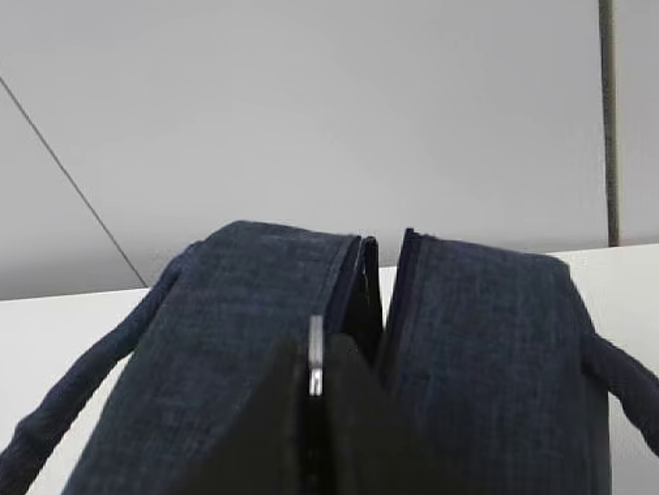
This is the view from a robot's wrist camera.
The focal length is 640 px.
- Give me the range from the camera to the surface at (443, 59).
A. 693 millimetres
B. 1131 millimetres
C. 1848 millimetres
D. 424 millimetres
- D.
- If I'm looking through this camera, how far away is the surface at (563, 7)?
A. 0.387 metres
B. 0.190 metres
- A.
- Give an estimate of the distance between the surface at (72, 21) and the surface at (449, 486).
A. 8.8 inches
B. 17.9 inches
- B.
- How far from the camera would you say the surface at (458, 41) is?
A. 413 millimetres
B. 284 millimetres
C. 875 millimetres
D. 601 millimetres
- A.
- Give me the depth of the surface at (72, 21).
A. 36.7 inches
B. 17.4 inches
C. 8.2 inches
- B.
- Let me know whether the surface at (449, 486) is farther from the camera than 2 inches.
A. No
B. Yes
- B.
